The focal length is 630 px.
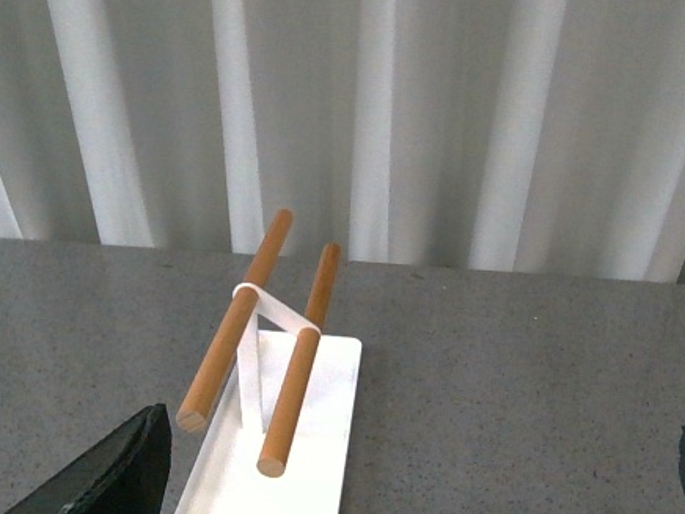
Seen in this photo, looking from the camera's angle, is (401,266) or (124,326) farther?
(401,266)

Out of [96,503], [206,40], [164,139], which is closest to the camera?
[96,503]

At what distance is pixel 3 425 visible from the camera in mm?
486

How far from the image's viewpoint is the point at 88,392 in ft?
1.714

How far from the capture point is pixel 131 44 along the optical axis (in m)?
0.638

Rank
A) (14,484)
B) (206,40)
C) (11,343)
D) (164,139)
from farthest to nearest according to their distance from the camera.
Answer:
1. (164,139)
2. (206,40)
3. (11,343)
4. (14,484)

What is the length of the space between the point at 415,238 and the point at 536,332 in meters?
0.177

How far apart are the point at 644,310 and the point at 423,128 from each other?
12.12 inches

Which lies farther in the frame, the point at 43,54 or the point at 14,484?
the point at 43,54

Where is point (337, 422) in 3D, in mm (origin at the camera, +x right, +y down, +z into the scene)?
(-4, 131, 492)

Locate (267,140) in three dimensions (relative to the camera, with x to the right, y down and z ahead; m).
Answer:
(-0.077, -0.119, 0.662)

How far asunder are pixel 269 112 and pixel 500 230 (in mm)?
278

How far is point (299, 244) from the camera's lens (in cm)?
75.1

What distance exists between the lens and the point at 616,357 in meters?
0.583

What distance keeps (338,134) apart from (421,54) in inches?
4.92

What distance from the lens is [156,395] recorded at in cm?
52.1

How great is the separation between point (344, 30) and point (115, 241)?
0.366 meters

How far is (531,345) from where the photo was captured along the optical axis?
0.598 meters

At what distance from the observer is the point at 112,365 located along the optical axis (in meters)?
0.555

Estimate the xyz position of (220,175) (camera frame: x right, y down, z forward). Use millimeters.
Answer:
(-137, -91, 722)

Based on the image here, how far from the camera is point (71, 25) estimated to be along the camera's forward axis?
61.6cm

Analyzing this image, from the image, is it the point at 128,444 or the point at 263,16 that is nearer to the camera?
the point at 128,444

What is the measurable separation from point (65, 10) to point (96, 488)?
636 millimetres
